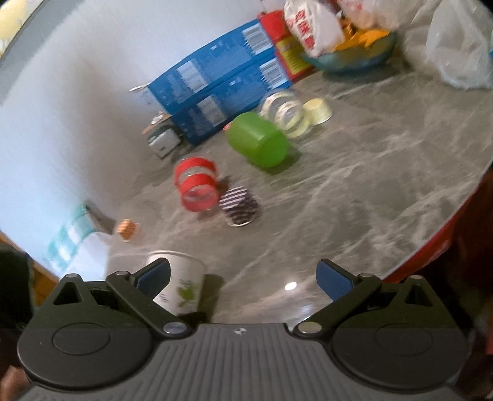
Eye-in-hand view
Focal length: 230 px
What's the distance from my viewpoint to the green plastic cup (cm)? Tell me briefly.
Roughly 31.1cm.

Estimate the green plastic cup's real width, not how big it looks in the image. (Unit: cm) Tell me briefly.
The green plastic cup: about 6.4cm.

